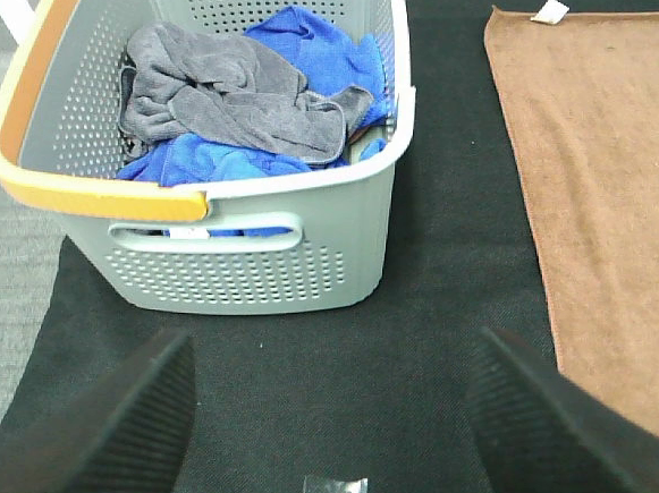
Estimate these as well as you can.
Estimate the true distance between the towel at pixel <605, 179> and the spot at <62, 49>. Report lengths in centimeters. 48.0
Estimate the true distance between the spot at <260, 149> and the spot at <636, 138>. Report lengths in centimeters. 36.9
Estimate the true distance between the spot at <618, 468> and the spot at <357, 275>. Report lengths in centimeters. 35.9
